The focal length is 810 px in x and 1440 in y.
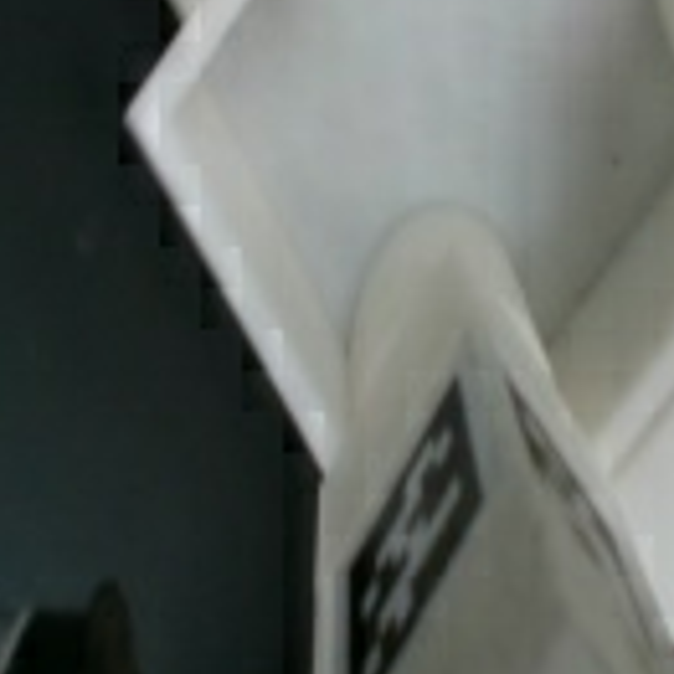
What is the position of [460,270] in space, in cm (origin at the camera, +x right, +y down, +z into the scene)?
(1.9, -0.6, 12.6)

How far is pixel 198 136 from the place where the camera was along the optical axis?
0.411 feet

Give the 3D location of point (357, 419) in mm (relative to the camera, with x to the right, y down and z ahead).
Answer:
(3, 7, 125)

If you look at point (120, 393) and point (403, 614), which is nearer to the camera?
point (403, 614)

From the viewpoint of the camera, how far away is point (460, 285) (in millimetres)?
120

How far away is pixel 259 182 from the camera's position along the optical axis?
144mm

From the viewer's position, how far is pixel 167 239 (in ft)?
0.49

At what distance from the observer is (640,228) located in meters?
0.14

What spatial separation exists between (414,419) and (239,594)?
6.6 cm

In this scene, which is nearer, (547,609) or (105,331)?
(547,609)

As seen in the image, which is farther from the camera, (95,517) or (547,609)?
(95,517)

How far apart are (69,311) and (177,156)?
4.5 cm

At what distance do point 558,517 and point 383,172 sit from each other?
0.229 ft

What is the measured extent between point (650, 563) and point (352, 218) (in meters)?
0.06

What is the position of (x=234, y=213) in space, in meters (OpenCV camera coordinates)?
(-0.016, -0.011, 0.125)

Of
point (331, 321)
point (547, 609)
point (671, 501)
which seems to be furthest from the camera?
point (331, 321)

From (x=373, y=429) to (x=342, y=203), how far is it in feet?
0.12

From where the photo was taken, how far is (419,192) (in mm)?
145

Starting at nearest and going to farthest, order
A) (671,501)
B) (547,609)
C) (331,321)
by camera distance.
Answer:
(547,609), (671,501), (331,321)

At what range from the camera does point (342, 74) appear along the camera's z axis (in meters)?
0.14

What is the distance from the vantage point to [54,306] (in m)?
0.15

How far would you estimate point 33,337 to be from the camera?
0.501 feet

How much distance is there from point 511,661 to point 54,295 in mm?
105
